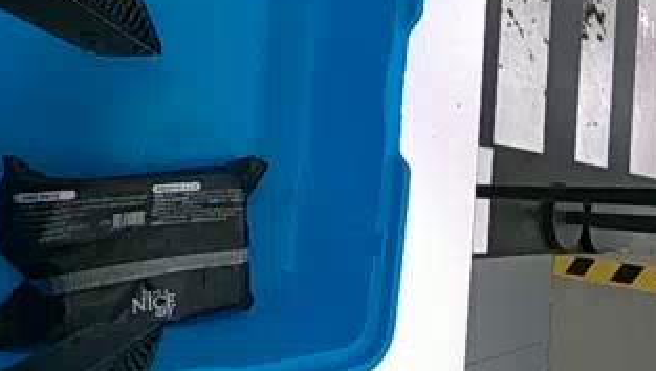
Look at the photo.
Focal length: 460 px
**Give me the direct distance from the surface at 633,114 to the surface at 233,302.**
314 centimetres or so.

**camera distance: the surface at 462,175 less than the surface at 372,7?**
Nope.

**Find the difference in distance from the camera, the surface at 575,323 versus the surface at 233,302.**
178 centimetres more distance.

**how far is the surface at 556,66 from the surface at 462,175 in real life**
They're about 199 centimetres apart.

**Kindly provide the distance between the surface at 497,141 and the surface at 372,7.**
Estimated: 166 centimetres.

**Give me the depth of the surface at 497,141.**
The surface at 497,141 sits about 180 centimetres away.

